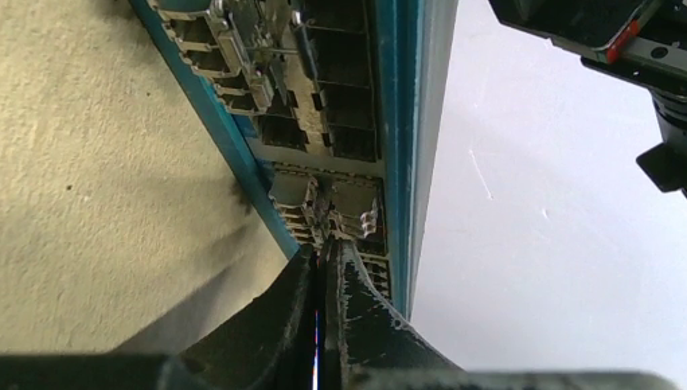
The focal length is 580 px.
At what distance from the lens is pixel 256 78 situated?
0.08 metres

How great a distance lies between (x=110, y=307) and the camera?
9.4 cm

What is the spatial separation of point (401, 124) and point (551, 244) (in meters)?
0.58

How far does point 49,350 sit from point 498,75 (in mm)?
600

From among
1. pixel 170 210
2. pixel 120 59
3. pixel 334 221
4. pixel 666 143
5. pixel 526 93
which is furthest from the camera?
pixel 526 93

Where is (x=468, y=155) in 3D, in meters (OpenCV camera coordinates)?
(0.139, -0.045, 0.636)

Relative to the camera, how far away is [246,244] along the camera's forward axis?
0.514 feet

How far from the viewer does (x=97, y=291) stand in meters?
0.09

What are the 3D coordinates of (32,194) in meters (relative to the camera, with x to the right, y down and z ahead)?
(-0.037, 0.000, 0.071)

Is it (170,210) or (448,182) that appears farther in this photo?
(448,182)

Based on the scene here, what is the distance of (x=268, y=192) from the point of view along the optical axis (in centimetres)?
14.3

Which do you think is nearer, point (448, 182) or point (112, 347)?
point (112, 347)

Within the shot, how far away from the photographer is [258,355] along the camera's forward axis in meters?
0.08

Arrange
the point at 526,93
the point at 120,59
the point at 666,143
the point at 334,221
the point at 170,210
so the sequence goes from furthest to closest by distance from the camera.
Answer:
the point at 526,93 > the point at 666,143 > the point at 334,221 > the point at 170,210 > the point at 120,59

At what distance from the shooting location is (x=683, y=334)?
0.60m

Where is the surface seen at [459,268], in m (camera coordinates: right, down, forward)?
(0.129, 0.081, 0.649)

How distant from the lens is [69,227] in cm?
7.9

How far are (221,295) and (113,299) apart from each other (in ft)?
0.17

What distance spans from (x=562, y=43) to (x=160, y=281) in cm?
19.7

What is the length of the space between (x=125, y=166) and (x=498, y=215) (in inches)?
22.94

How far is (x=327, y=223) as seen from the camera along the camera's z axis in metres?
0.14

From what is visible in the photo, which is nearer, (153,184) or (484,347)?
(153,184)

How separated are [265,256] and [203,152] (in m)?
0.07
